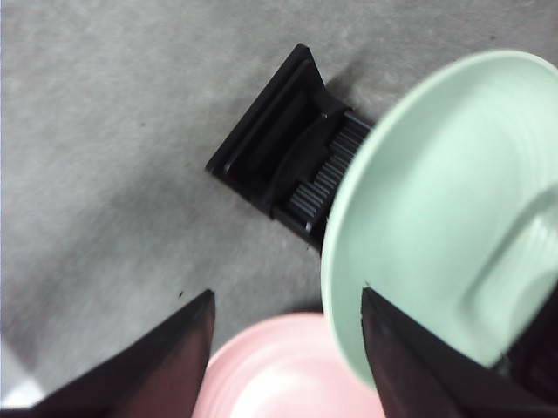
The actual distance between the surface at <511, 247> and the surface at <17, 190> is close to 48.0cm.
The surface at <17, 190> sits 43.3cm from the camera.
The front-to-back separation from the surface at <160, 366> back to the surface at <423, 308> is 17.4cm.
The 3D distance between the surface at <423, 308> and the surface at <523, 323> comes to 7.0cm.
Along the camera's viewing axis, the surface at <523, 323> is 26.3cm out.
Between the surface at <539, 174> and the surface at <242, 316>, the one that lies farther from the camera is the surface at <242, 316>.
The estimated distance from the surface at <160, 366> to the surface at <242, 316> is 26.1cm.
